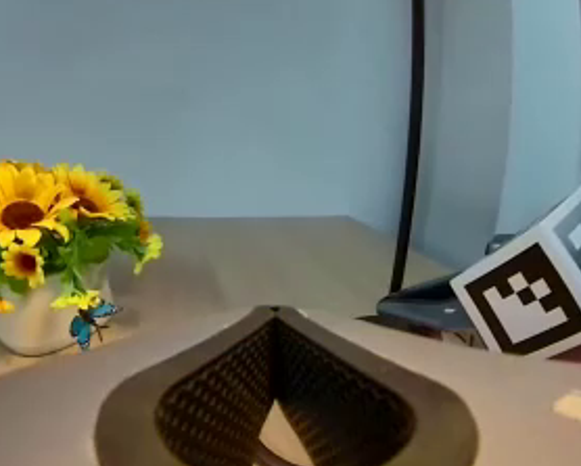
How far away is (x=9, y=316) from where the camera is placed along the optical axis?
0.725 ft

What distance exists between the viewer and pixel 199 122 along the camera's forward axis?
2.208 ft

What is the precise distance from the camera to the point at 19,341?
23.5cm

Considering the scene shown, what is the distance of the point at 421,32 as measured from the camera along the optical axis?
0.766ft

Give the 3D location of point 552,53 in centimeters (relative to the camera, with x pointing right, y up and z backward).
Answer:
(68.5, 41.2, -58.6)

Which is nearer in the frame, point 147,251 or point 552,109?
point 147,251

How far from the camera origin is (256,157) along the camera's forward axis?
2.470 ft

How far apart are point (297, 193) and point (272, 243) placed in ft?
0.756

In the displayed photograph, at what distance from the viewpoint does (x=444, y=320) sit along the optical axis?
23.7 centimetres

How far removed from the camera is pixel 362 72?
2.533 ft

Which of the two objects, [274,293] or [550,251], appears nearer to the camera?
[550,251]

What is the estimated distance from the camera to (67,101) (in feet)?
1.804

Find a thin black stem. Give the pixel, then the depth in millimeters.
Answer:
(414, 122), 266 millimeters

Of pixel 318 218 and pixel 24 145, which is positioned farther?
pixel 318 218

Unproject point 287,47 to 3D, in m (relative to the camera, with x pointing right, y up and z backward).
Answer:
(-0.004, 0.450, -0.676)

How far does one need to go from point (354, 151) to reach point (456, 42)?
1.535 feet

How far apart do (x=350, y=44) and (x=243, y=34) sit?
29.6 cm

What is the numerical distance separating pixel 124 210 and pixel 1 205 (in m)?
0.108
